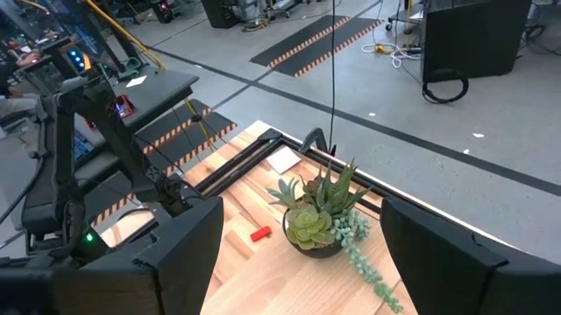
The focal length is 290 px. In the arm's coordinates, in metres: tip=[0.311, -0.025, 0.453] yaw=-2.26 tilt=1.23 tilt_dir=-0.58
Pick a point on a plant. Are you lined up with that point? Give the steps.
Plant: pixel (308, 234)
Spot straight below the gripper: below the image
Error right in the image ≈ -0.045 m
Error up in the image ≈ 0.156 m
Image right, in the arm's axes = (cos(yaw), sin(yaw)) = (cos(-2.26), sin(-2.26)) = (-0.636, -0.772)
Image up, in the arm's axes = (-sin(yaw), cos(yaw)) = (0.772, -0.636)
Move = error right × image right + error up × image up = -0.045 × (-0.636, -0.772) + 0.156 × (0.772, -0.636) = (0.149, -0.064) m
New position = tip + move = (0.311, -0.025) + (0.149, -0.064) = (0.460, -0.089) m
Length of the move = √(0.149² + (-0.064)²) = 0.162 m
Lined up (within 0.02 m)? 0.162 ≥ 0.02, so no
